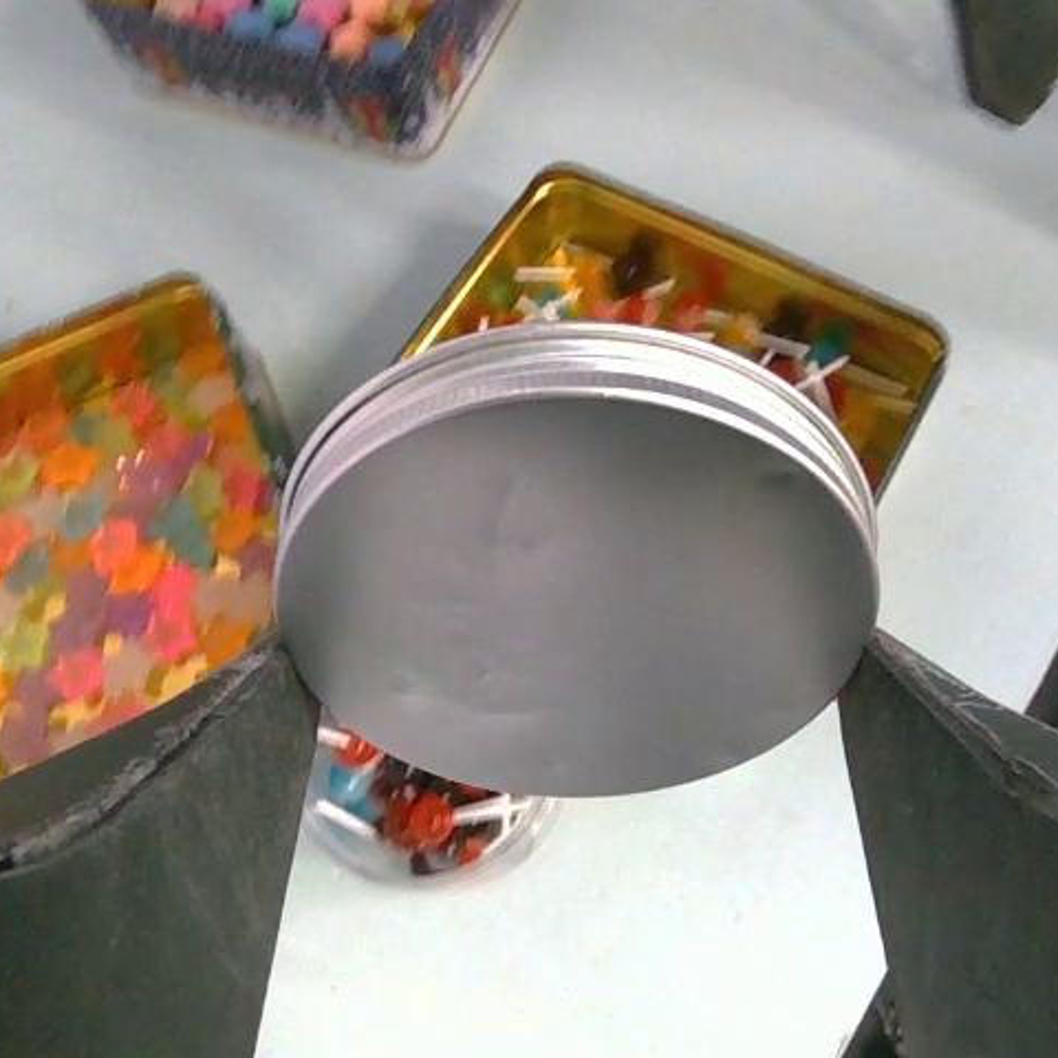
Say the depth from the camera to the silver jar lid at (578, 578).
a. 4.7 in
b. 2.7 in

a

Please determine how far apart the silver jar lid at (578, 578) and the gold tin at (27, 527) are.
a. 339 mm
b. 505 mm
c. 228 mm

a

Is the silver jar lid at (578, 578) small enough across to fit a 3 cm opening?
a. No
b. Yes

a

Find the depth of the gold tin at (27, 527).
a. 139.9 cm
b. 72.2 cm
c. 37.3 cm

c

